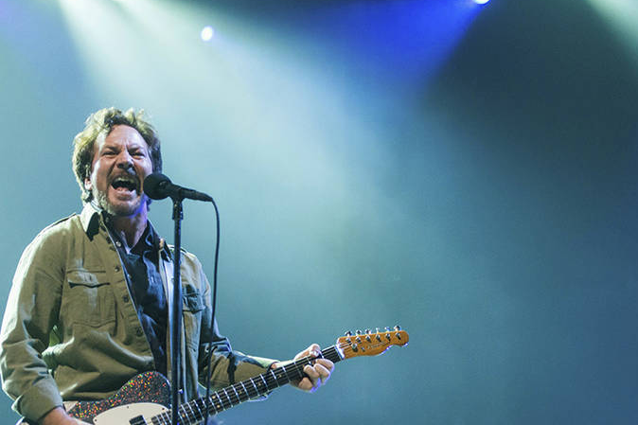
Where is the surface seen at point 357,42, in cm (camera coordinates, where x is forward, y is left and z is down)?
(976, -41, -182)

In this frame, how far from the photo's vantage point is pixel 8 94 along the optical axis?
8573mm

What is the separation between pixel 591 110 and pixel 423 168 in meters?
1.95

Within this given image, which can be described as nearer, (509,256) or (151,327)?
(151,327)

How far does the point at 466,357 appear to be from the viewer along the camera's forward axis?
34.6ft

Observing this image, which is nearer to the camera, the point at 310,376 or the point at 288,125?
the point at 310,376

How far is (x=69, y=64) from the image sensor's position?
8821mm

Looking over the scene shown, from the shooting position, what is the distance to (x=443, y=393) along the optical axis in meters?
10.5

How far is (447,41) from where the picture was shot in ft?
32.8

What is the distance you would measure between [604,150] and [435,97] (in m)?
2.02

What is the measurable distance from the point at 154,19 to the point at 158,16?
0.16ft

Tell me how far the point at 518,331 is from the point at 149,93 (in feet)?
16.2

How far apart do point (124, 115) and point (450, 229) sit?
7277 millimetres

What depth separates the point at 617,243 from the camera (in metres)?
10.4

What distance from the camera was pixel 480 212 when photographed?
10433mm

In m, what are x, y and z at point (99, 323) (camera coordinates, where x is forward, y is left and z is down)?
(3.10, 0.76, 0.39)

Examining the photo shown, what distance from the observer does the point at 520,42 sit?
9.98 m

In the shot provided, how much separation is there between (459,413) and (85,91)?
549 cm

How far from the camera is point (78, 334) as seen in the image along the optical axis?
3.08 metres

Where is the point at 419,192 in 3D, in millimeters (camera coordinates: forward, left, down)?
(10355, -1145, -224)
